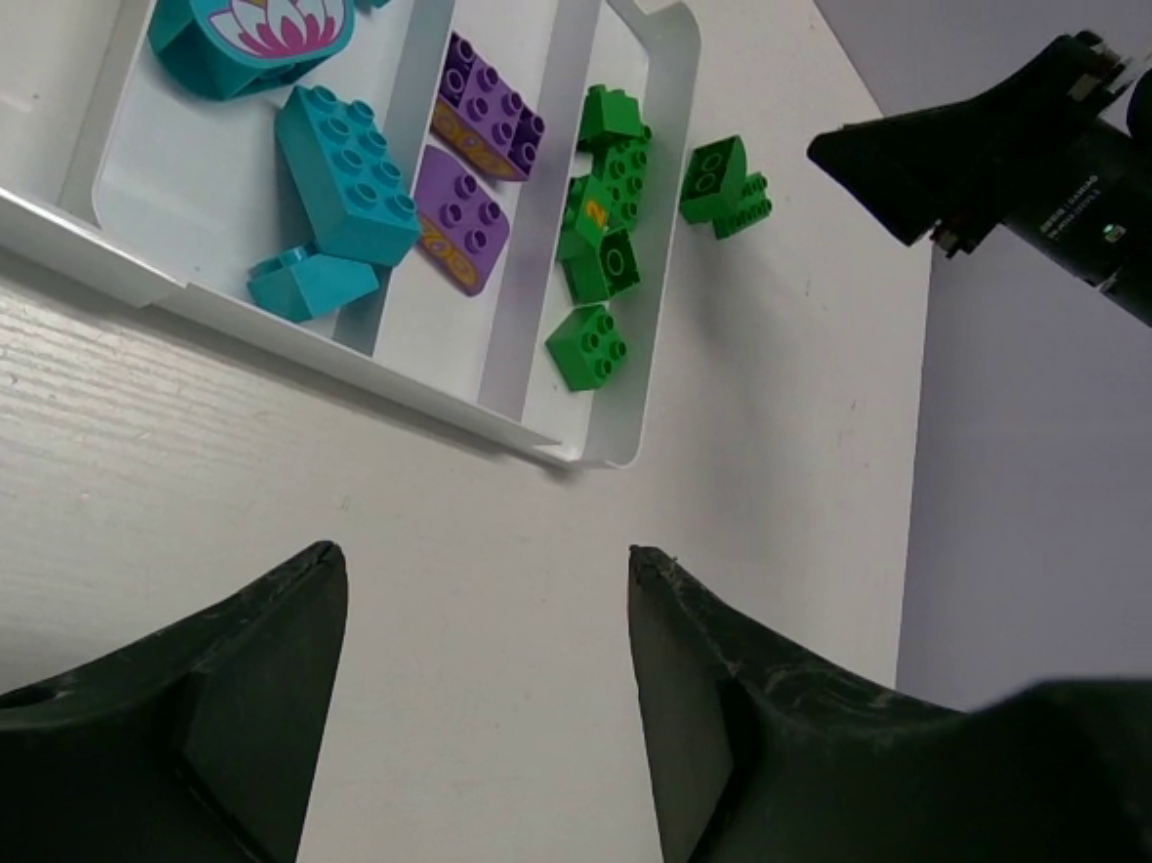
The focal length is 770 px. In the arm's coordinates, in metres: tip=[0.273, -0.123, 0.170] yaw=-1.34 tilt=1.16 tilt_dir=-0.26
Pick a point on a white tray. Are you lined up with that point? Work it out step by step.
White tray: at (51, 141)
Spot straight below the gripper: (156, 543)
Offset right in the picture ≈ -0.038 m
Offset up in the picture ≈ 0.123 m
Picture right, in the arm's axes = (cos(yaw), sin(yaw)) = (cos(-1.34), sin(-1.34)) = (0.229, -0.973)
Picture up, in the arm's axes = (-sin(yaw), cos(yaw)) = (0.973, 0.229)
Move = offset right × picture right + offset up × picture up = -0.038 × (0.229, -0.973) + 0.123 × (0.973, 0.229) = (0.111, 0.065) m
New position = tip + move = (0.273, -0.123) + (0.111, 0.065) = (0.384, -0.058) m
Length of the move = √(0.111² + 0.065²) = 0.129 m
Lined up (within 0.02 m)? 0.129 ≥ 0.02, so no
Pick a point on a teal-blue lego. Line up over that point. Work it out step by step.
Teal-blue lego: at (356, 200)
Spot straight below the gripper: (156, 543)
Offset right in the picture ≈ 0.039 m
Offset up in the picture ≈ 0.113 m
Picture right, in the arm's axes = (cos(yaw), sin(yaw)) = (cos(-1.34), sin(-1.34)) = (0.229, -0.973)
Picture up, in the arm's axes = (-sin(yaw), cos(yaw)) = (0.973, 0.229)
Move = offset right × picture right + offset up × picture up = 0.039 × (0.229, -0.973) + 0.113 × (0.973, 0.229) = (0.119, -0.012) m
New position = tip + move = (0.273, -0.123) + (0.119, -0.012) = (0.392, -0.135) m
Length of the move = √(0.119² + (-0.012)²) = 0.120 m
Lined up before moving (within 0.02 m)? 0.120 ≥ 0.02, so no
